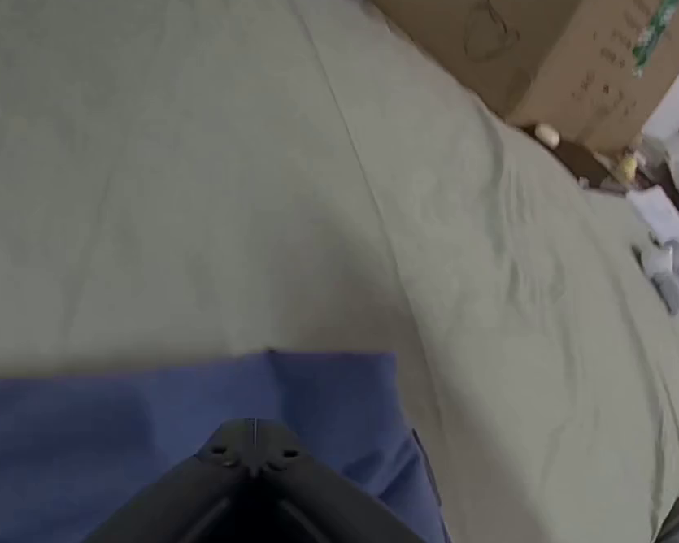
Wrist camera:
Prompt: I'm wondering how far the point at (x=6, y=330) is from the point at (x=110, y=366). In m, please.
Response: It's about 0.059 m.

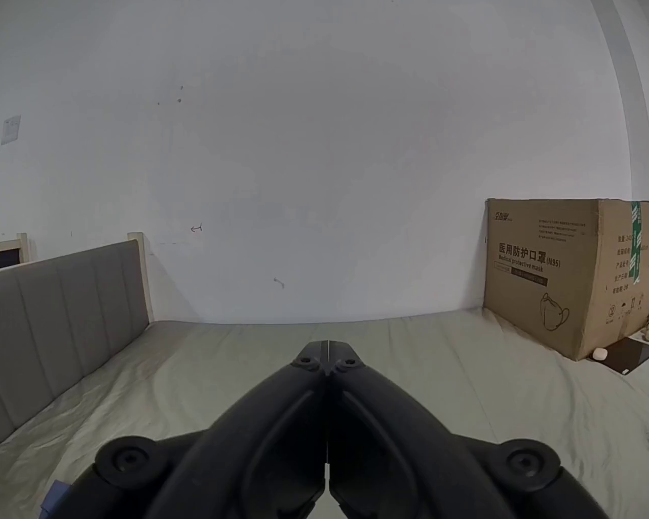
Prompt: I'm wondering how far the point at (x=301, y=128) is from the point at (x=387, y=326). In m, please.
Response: It's about 0.850 m.

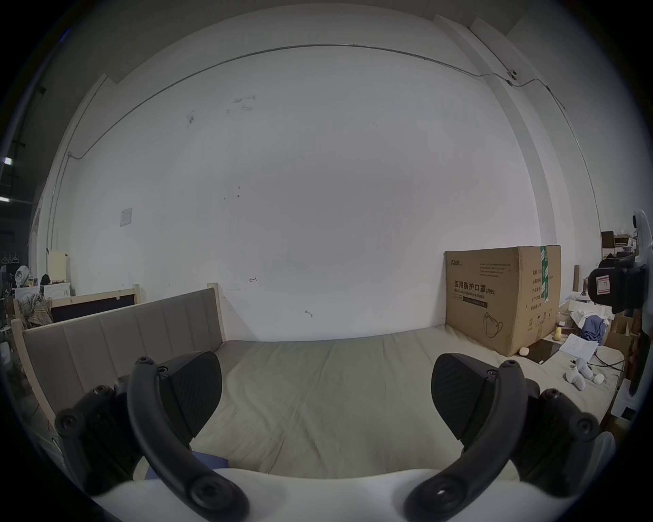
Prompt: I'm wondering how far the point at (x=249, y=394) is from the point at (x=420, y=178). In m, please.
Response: It's about 1.523 m.

